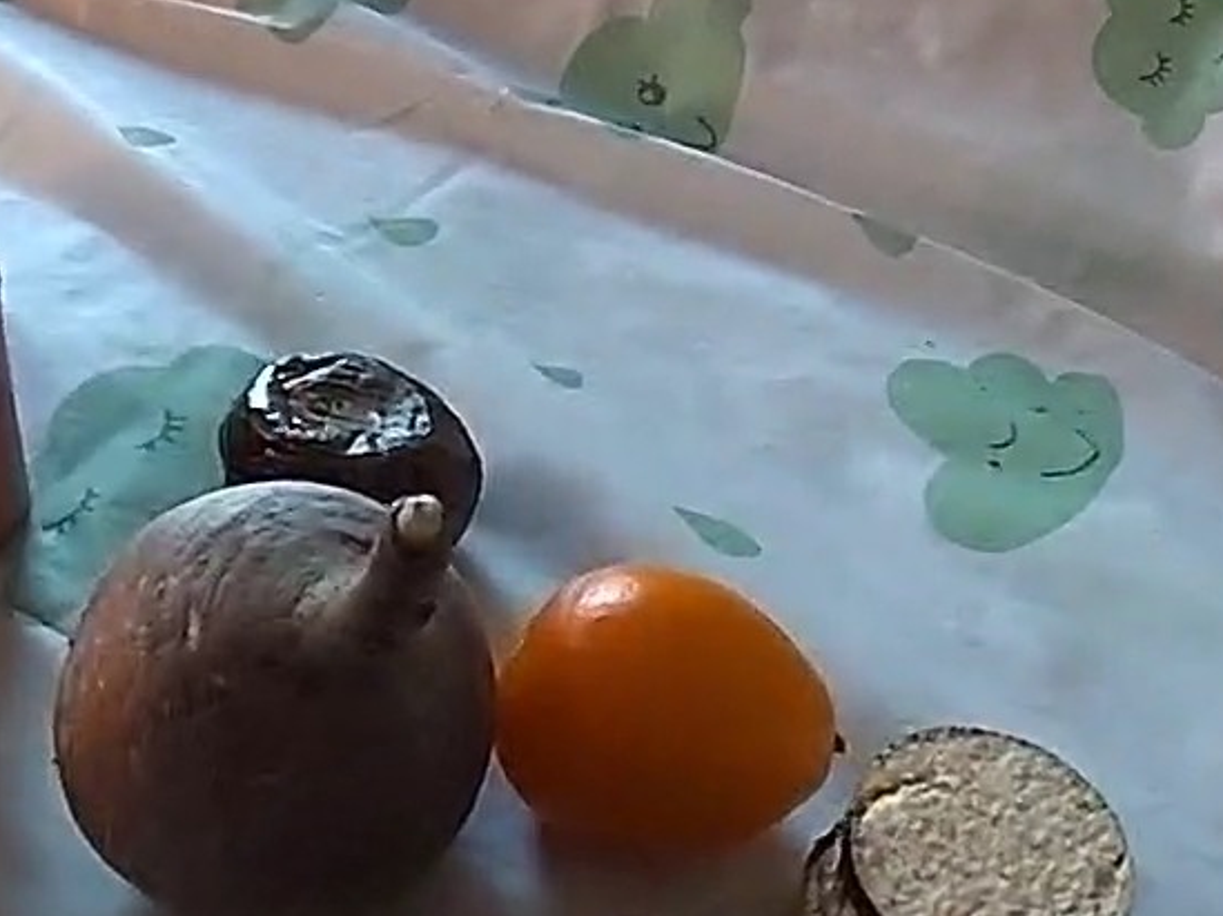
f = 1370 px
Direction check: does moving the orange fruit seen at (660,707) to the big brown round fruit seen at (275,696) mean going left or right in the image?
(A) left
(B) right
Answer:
A
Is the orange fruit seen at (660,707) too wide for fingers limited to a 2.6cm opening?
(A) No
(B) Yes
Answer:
B
